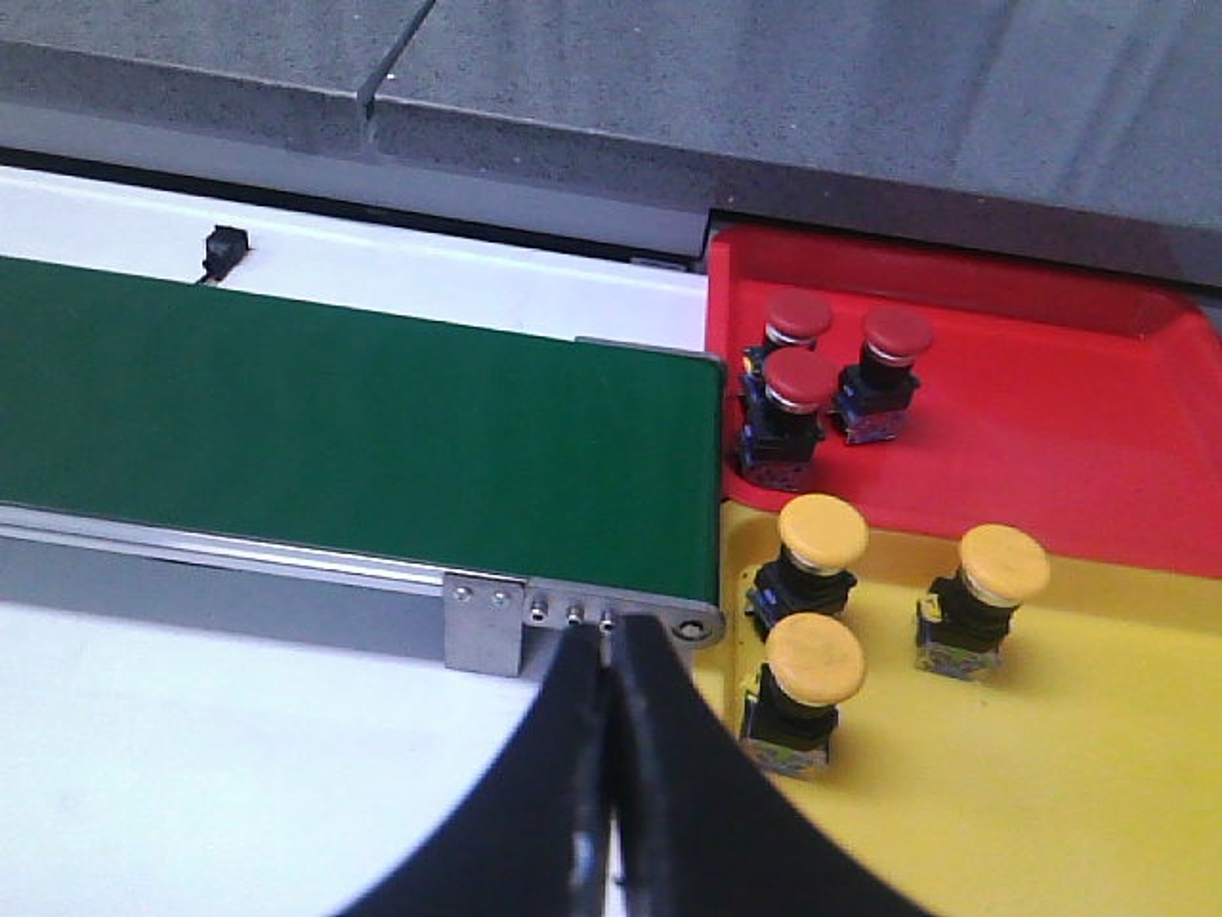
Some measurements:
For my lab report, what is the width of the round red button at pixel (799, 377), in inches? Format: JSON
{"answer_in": 1.4}
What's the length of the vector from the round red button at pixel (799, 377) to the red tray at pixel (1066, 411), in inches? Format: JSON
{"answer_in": 8.7}
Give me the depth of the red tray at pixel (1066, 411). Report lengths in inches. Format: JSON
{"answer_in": 22.7}
